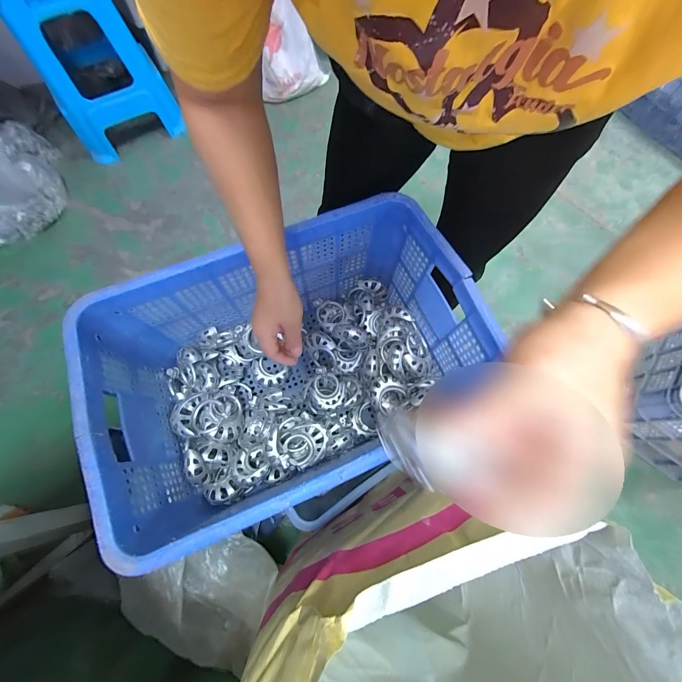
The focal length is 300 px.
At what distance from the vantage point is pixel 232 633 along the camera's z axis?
24.83 inches

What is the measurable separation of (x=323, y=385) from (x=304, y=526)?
27.1 cm

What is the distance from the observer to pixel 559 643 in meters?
0.350

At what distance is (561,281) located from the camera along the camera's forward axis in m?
1.017

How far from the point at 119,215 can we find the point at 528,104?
127.1cm

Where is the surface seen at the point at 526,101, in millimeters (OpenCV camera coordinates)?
(115, -148, 186)

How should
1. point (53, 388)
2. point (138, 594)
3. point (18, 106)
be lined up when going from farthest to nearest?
point (18, 106)
point (53, 388)
point (138, 594)

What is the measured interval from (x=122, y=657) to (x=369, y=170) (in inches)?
45.20

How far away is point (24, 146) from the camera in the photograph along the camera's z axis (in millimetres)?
946

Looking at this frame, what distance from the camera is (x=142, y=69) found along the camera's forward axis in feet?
3.200

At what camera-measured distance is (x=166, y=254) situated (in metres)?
1.030

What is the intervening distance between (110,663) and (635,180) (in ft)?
7.394

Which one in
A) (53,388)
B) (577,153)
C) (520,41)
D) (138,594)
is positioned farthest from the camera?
(53,388)

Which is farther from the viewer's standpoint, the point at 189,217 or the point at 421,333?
the point at 189,217

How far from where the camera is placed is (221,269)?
1.476ft

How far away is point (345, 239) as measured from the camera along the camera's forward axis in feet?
1.665

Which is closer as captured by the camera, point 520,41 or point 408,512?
point 520,41

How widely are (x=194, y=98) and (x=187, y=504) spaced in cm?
55.0

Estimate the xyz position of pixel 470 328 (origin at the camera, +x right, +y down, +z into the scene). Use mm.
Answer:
(189, -19, 439)

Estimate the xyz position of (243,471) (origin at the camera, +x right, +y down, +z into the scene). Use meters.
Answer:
(-0.175, 0.233, 0.536)

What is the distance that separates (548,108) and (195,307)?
50.3 centimetres

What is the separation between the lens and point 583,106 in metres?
0.174
